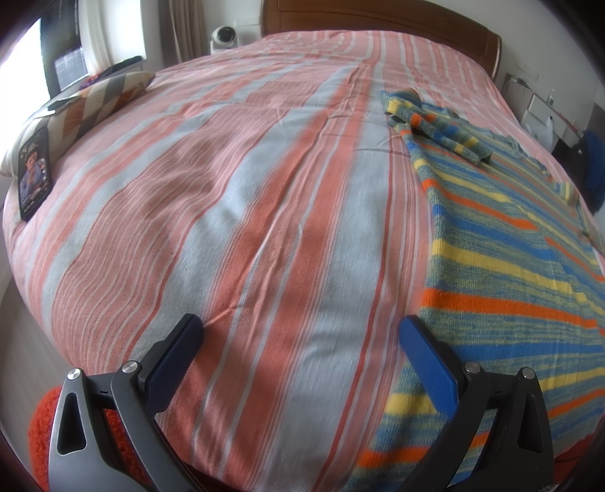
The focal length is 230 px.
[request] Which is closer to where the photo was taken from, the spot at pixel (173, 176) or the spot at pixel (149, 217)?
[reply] the spot at pixel (149, 217)
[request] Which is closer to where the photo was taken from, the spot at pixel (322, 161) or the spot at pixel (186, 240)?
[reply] the spot at pixel (186, 240)
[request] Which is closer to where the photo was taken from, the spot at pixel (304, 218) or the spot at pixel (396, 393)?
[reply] the spot at pixel (396, 393)
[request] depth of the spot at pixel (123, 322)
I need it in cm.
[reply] 9.1cm
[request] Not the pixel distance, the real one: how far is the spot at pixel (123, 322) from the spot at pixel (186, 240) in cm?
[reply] 5.8cm
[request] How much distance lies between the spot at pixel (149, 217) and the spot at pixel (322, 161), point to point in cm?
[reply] 12.3cm
